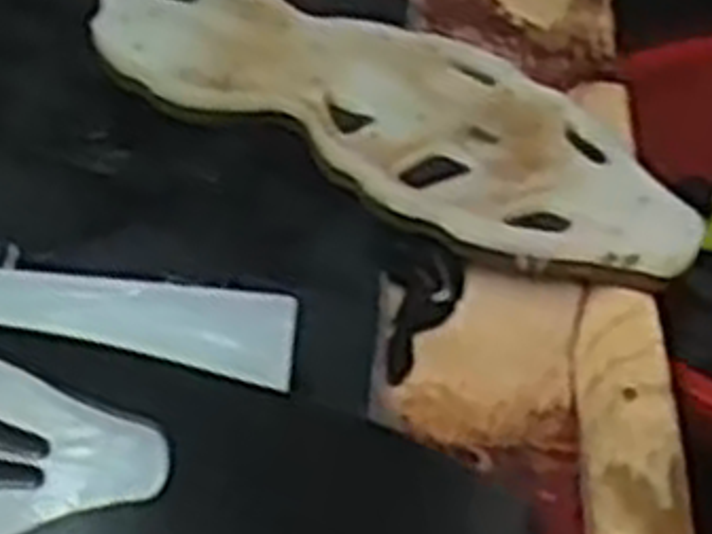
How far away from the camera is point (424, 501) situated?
51.9cm

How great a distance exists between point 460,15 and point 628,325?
20.8cm

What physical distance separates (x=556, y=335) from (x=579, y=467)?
2.52 inches

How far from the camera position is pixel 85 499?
49.2 cm

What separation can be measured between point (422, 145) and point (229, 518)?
21.6 cm

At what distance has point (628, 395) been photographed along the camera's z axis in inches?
22.99

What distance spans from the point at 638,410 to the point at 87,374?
20.0 centimetres

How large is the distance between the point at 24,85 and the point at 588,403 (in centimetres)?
29.0

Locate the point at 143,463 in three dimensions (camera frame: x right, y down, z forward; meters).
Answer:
(-0.069, 0.064, 0.501)

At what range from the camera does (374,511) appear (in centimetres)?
51.0

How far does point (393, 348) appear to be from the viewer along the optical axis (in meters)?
0.614

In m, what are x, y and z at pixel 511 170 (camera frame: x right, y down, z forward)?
(0.062, -0.040, 0.640)

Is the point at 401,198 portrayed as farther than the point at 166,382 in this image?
Yes

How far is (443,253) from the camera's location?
634 millimetres

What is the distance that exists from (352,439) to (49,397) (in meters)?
0.103

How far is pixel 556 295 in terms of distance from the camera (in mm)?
635

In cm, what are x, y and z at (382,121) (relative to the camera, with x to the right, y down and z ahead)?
(1.1, -6.1, 65.6)

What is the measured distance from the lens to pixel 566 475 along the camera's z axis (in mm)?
580

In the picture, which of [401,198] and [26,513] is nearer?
[26,513]

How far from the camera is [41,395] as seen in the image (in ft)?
1.693
